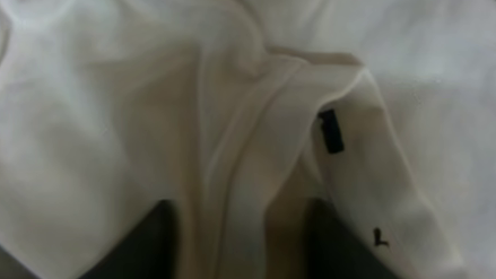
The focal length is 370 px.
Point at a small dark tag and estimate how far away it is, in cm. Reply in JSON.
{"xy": [329, 125], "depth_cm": 9.9}
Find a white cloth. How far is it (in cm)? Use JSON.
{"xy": [96, 90], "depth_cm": 11.2}
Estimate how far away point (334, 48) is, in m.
0.105
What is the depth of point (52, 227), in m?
0.106
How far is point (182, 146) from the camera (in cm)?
10.5
